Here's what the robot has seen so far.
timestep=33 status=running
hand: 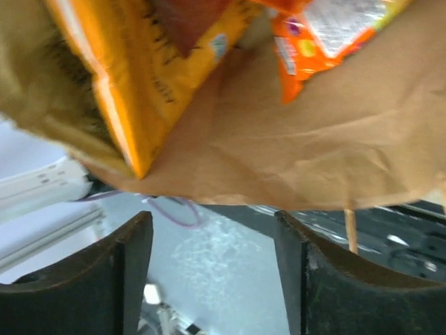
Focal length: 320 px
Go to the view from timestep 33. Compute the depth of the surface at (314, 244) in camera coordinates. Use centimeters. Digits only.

9.8

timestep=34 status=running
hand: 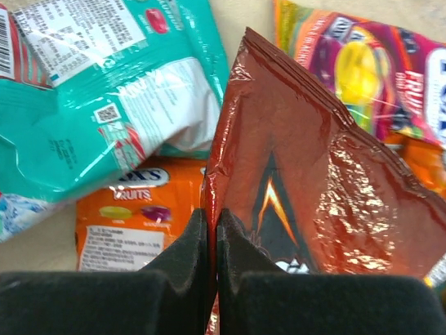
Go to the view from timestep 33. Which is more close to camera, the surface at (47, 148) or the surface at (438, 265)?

surface at (438, 265)

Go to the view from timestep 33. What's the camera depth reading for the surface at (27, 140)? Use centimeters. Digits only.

74.8

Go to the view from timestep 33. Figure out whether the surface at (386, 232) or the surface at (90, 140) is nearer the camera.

surface at (90, 140)

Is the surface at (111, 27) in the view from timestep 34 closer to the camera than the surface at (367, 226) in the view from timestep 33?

yep

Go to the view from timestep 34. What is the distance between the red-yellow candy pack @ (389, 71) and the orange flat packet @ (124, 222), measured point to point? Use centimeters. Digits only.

20.0

